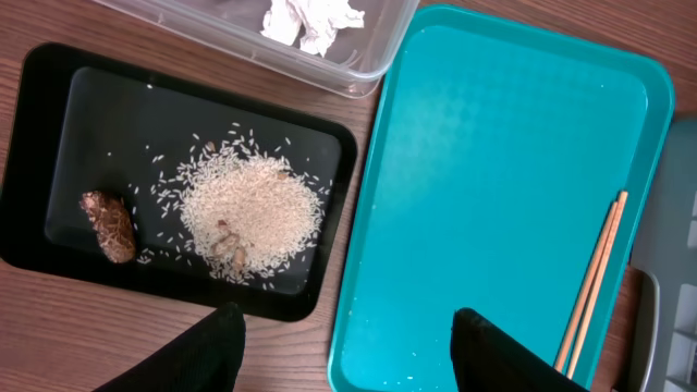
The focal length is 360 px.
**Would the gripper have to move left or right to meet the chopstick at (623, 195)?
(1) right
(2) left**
1

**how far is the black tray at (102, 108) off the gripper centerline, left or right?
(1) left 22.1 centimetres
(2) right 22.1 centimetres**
1

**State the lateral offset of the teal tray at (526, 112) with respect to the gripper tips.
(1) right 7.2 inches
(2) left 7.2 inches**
1

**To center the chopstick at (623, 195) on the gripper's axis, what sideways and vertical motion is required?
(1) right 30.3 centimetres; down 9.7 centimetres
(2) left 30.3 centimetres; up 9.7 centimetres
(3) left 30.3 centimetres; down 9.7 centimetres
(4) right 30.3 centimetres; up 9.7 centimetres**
1

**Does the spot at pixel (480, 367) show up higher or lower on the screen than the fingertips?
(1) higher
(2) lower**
2

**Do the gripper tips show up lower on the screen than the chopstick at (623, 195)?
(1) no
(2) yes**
2

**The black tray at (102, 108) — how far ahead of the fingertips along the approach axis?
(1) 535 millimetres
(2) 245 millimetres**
2

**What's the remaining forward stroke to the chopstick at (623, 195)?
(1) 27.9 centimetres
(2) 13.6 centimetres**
1

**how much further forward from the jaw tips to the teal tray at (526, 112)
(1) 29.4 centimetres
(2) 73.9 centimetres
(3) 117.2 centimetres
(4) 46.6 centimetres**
1

